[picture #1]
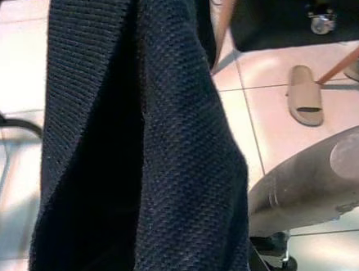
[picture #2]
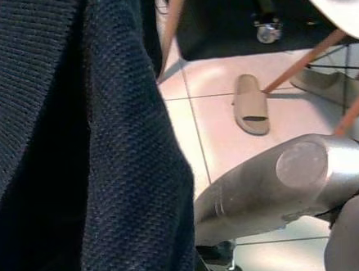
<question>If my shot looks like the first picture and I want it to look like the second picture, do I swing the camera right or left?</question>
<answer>Right</answer>
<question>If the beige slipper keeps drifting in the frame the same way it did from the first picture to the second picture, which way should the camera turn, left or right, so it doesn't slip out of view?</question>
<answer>Left</answer>
